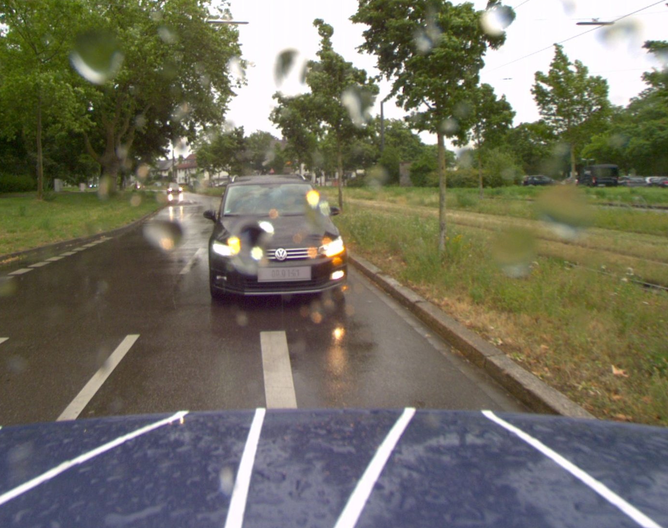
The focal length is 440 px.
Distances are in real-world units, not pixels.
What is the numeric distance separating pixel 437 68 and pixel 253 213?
368 centimetres

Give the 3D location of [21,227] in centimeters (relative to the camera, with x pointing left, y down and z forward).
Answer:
(952, -100, 1204)

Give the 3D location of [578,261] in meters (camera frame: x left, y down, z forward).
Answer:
(-4.39, -0.14, 9.17)

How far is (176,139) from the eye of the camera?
3592 centimetres

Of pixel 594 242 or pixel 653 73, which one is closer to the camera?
pixel 594 242

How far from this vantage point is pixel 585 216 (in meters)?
16.6

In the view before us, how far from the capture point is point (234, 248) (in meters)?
5.53

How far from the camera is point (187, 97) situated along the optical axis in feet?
87.8

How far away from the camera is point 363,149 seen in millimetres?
62123

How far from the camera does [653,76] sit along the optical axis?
575 inches

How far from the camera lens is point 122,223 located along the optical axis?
15478 millimetres

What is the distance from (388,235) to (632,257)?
4.63 meters

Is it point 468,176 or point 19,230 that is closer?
point 19,230

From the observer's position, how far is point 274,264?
506cm

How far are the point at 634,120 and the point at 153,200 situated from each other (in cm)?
8055

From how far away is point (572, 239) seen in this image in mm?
11509

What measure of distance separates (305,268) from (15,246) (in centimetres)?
898

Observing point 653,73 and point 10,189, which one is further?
point 10,189

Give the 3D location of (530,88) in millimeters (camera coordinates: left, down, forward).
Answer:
(-7866, -7292, 18781)

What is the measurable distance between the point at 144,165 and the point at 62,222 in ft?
114

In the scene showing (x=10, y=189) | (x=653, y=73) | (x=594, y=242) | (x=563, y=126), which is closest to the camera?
(x=594, y=242)

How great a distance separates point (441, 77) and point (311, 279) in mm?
4226

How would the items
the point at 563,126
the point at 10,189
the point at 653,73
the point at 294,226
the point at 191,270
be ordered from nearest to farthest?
the point at 294,226, the point at 191,270, the point at 653,73, the point at 563,126, the point at 10,189
